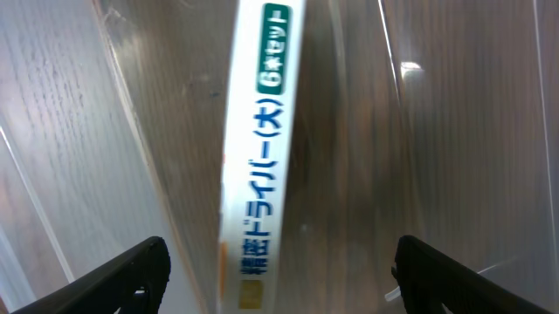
Farther one, pixel (109, 177) or pixel (277, 167)?
Answer:
pixel (109, 177)
Farther one, pixel (63, 171) or pixel (270, 267)?
Answer:
pixel (63, 171)
Farther one, pixel (230, 218) or pixel (15, 51)?
Answer:
pixel (15, 51)
Pixel (485, 248) is how far from the camera, in mm?
Answer:
216 mm or so.
If you measured straight from pixel (109, 177) to pixel (270, 267) with a ruler, what would you get, in mm?
Answer:
About 124 mm apart.
Pixel (15, 51) and pixel (277, 167): distance, in mm?
Answer:
Best guess: 164 mm.
